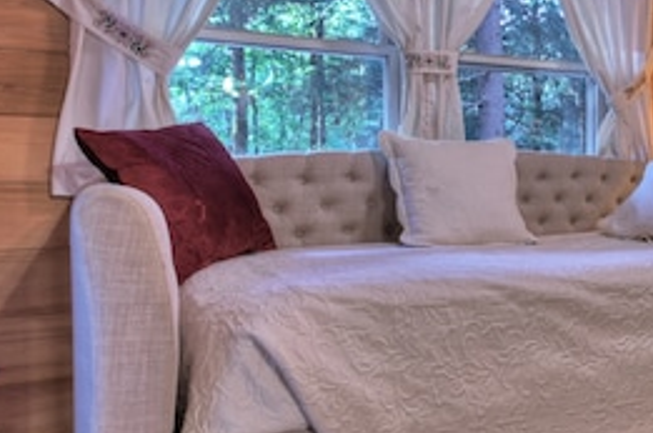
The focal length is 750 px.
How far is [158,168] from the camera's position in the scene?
1.86 meters

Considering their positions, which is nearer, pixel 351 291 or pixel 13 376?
pixel 351 291

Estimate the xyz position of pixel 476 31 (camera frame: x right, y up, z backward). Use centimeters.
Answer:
(59, 72, -283)

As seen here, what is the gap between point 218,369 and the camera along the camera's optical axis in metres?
1.28

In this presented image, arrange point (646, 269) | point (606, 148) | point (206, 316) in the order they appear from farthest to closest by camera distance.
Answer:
point (606, 148) > point (646, 269) > point (206, 316)

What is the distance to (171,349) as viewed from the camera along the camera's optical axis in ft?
3.95

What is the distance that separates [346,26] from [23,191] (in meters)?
1.12

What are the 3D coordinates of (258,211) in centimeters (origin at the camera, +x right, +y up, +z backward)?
(-16, 2, -214)

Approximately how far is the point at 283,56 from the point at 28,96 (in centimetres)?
76

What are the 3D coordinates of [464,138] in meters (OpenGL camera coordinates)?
(0.52, 0.29, -2.74)

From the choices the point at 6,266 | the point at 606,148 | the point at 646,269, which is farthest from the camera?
the point at 606,148

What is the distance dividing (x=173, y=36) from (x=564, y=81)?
1580 millimetres

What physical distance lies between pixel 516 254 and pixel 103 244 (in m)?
1.05

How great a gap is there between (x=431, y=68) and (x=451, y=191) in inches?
21.2

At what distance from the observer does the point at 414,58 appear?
102 inches

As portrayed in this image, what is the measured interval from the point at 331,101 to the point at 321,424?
1.58m

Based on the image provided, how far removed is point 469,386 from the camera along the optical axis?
1361 millimetres

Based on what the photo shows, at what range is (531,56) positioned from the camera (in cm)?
295

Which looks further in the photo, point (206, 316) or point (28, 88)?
point (28, 88)

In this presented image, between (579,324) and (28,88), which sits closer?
(579,324)

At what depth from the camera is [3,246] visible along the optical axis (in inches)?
88.2

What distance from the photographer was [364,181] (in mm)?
2417

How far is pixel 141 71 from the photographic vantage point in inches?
90.3
